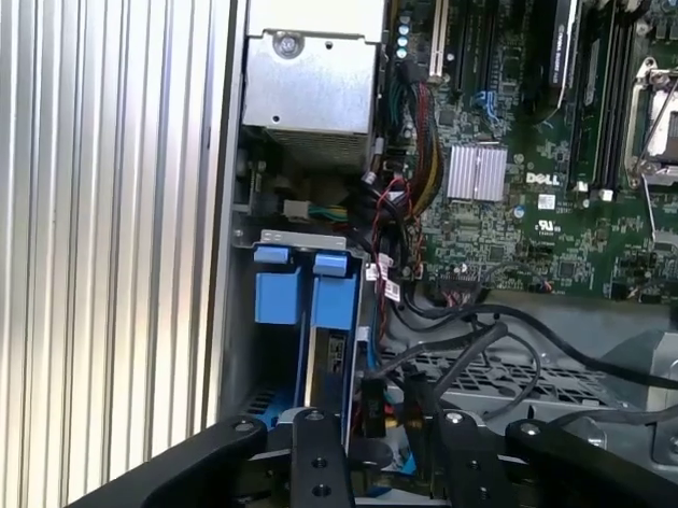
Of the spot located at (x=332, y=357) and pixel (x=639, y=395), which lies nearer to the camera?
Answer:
spot located at (x=332, y=357)
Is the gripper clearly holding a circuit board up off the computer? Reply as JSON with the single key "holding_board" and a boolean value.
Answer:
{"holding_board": false}
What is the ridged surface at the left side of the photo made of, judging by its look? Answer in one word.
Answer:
Metal
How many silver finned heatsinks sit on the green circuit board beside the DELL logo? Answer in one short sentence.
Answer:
There is one silver finned heatsink beside the logo.
